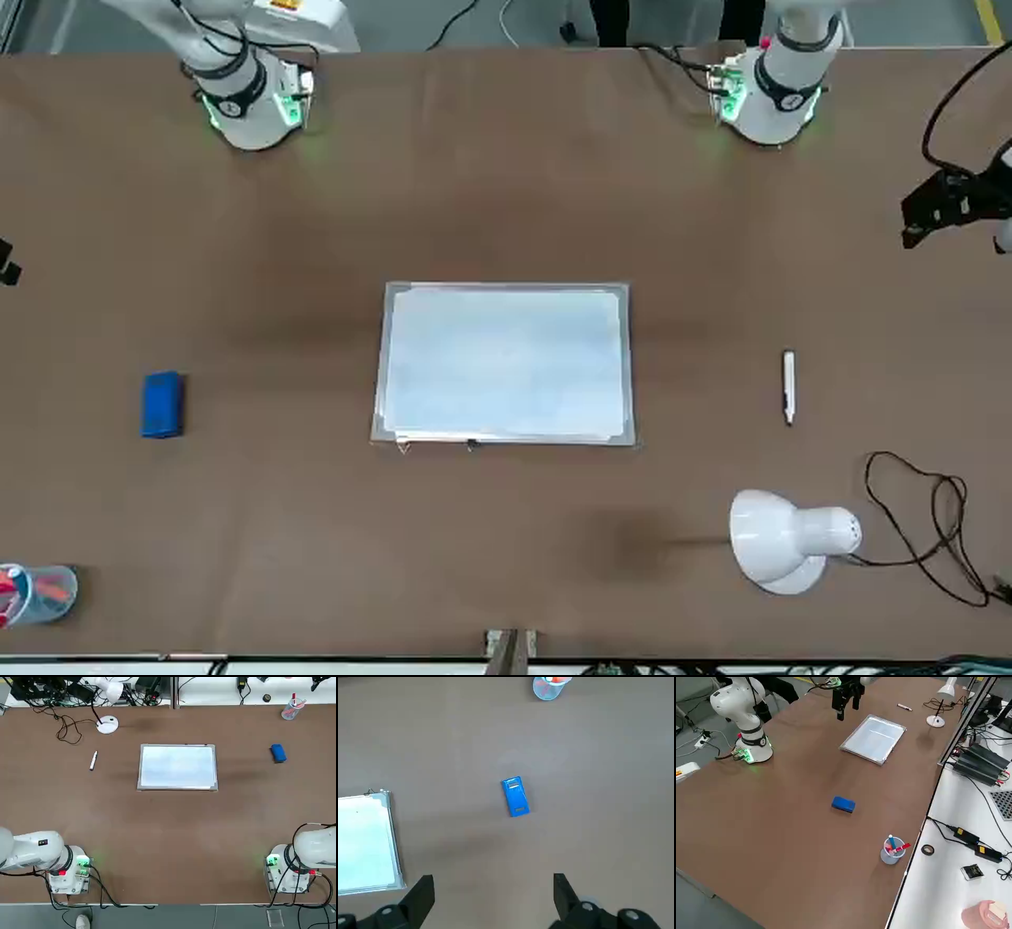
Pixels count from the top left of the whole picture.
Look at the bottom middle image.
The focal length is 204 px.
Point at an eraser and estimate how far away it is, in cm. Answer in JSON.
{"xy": [515, 796], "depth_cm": 56.8}
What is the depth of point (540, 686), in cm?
52.6
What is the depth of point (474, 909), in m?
0.63
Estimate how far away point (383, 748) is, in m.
0.58
